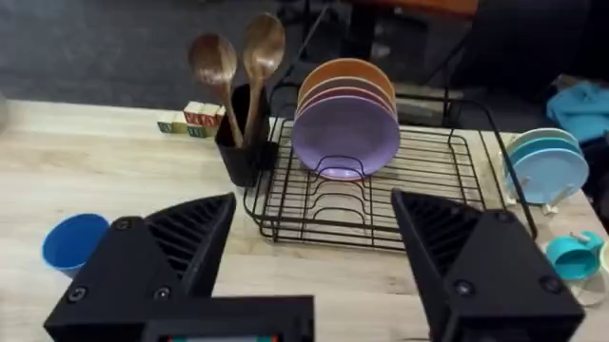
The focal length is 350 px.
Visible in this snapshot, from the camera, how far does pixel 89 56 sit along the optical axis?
7.917 feet

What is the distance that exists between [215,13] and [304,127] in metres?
2.756

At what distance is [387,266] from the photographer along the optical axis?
0.525m

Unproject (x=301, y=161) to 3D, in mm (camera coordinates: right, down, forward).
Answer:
(-13, -9, 606)

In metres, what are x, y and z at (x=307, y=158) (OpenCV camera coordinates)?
(-0.001, -0.014, 0.607)

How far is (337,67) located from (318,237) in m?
0.286

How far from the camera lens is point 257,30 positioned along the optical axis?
53.5cm

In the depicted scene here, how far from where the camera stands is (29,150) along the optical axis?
645 mm

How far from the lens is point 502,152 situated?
57.1cm

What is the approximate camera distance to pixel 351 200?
0.602 meters

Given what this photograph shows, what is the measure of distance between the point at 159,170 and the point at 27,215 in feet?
0.680

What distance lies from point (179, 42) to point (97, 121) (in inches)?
84.35

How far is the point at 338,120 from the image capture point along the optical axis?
56.1 cm

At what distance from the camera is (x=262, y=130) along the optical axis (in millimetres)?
572

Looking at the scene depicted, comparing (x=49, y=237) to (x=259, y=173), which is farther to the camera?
(x=259, y=173)

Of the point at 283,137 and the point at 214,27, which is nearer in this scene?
the point at 283,137

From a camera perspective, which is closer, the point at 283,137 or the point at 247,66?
the point at 247,66

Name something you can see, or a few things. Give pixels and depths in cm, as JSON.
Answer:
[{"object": "dark utensil holder", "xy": [243, 142], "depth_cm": 54.7}, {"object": "rack", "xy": [382, 190], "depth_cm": 61.9}, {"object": "cup", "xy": [74, 242], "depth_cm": 45.4}, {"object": "teal bowl", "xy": [571, 257], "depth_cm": 52.0}]
